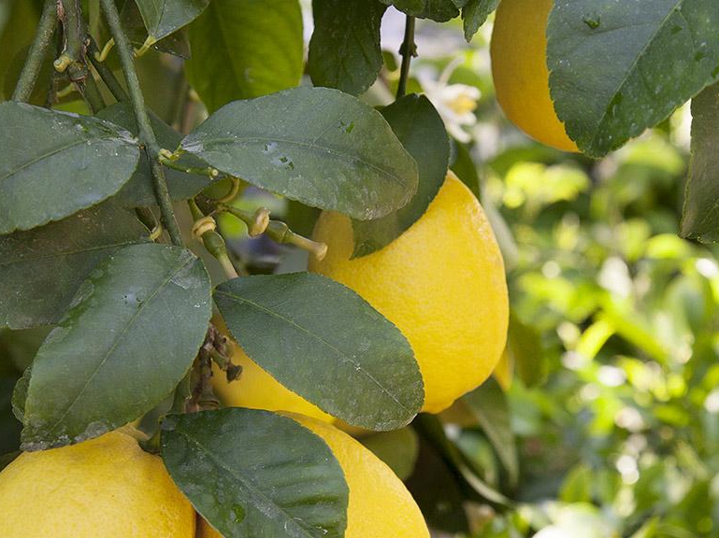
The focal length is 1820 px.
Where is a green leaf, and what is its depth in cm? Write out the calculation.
Pixel: (311, 149)
Edges: (201, 125), (417, 176)
Apparent size = √((417 − 201)² + (176 − 125)²) = 222 px
True size ≈ 6.0 cm
Distance = focal length × true size ÷ apparent size = 1820 × 6.0 ÷ 222 = 49.2 cm
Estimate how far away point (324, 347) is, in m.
0.480
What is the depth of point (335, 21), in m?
0.571
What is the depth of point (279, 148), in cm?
49.0
